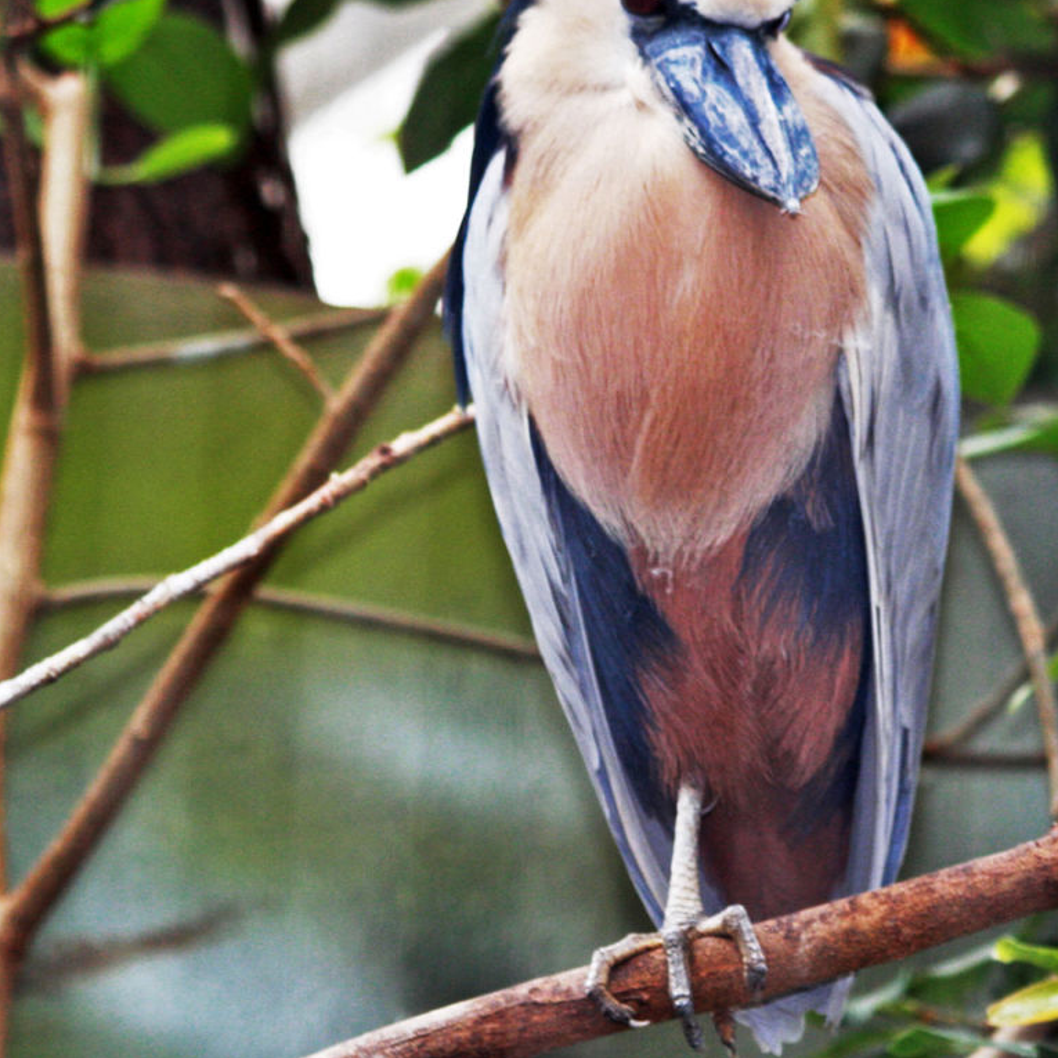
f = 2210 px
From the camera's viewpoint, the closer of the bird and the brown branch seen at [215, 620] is the bird.
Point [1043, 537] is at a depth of 0.949 m.
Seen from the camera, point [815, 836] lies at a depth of 0.822 m.
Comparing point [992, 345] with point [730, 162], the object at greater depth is point [992, 345].
